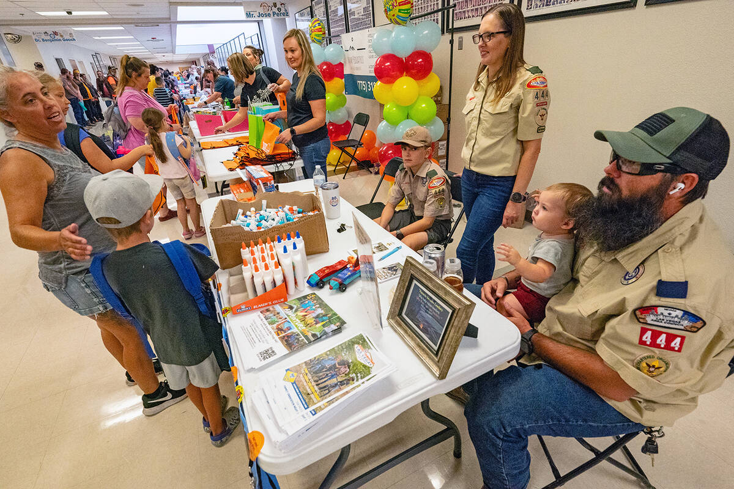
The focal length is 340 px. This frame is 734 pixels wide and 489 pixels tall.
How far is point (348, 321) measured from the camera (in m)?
1.15

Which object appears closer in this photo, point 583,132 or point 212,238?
point 212,238

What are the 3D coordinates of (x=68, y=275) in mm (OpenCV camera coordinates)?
(-1230, 127, 1413)

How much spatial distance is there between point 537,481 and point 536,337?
0.71 meters

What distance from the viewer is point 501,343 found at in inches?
41.0

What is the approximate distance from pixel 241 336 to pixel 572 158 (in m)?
3.02

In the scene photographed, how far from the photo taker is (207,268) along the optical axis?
1289 mm

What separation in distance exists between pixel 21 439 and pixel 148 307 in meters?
1.41

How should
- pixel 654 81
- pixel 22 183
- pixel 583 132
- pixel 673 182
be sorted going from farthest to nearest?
pixel 583 132, pixel 654 81, pixel 22 183, pixel 673 182

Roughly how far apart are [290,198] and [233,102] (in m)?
4.47

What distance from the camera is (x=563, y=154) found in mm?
3008

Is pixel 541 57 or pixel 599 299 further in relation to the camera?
pixel 541 57

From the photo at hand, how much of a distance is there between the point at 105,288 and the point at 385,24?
14.7 ft

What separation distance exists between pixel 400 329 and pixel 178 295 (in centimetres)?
79

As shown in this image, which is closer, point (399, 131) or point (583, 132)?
point (583, 132)

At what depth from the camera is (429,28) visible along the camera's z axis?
142 inches

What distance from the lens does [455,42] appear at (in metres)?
3.84

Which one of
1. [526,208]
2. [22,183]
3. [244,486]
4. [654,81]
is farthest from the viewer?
[526,208]

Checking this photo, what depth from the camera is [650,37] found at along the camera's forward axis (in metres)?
2.20

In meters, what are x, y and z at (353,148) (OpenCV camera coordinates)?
(-0.24, -1.66, 5.91)

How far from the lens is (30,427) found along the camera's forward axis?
185cm

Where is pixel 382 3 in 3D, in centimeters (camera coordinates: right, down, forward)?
(21, -325, 462)

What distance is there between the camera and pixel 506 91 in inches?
68.6
